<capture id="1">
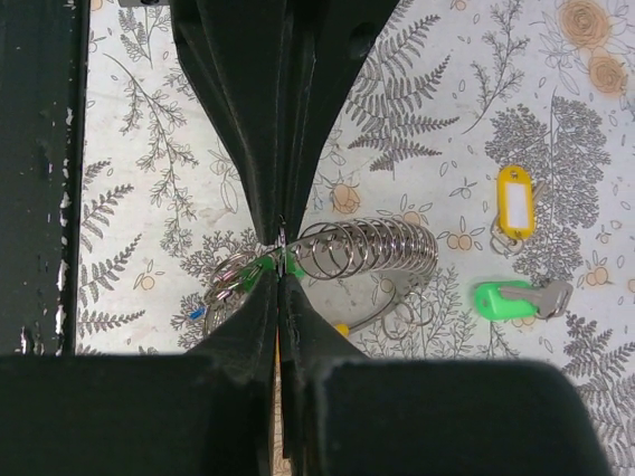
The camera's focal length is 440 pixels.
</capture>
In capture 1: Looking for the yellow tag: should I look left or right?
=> right
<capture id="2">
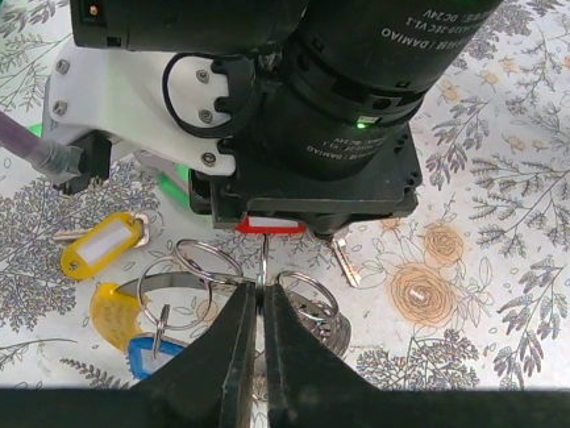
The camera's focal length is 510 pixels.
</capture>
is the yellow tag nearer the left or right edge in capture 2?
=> left
